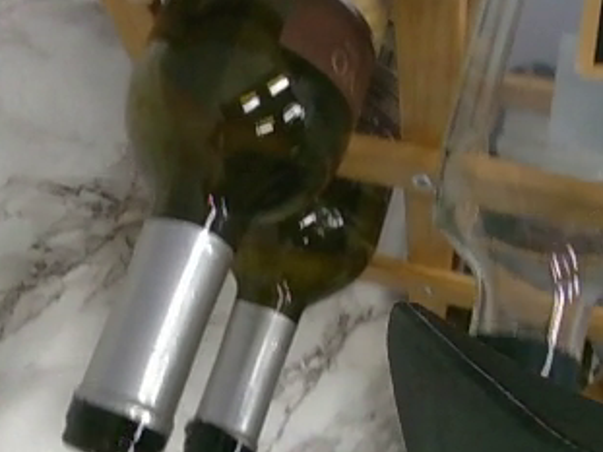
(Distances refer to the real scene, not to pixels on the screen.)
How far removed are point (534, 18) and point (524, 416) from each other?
0.463ft

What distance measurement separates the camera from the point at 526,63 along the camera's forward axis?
0.655 feet

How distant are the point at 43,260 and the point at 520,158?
241 millimetres

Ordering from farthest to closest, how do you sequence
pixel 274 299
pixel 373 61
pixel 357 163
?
pixel 274 299 → pixel 357 163 → pixel 373 61

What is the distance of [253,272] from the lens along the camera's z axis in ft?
1.034

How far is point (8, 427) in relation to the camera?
0.331m

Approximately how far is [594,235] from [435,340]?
9.0 centimetres

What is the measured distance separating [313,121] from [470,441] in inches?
5.38

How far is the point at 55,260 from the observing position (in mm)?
357

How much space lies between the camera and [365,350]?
18.13 inches

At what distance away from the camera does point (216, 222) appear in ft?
0.718

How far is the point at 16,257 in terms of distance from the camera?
345mm

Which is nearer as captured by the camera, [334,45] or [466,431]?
[466,431]

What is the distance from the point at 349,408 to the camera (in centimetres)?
44.7

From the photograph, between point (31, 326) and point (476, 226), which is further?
point (31, 326)

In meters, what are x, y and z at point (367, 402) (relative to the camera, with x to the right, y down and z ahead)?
(0.038, 0.104, 0.455)

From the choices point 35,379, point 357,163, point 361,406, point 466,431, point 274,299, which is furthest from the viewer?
point 361,406

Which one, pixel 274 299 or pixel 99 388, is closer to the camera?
pixel 99 388

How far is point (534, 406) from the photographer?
9.6 centimetres

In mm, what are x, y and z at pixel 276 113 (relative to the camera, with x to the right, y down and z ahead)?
(-8, -33, 223)

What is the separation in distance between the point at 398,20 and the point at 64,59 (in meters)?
0.213

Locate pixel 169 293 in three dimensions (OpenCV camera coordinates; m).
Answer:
(-0.037, 0.019, 0.208)

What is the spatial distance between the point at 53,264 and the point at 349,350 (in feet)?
0.608
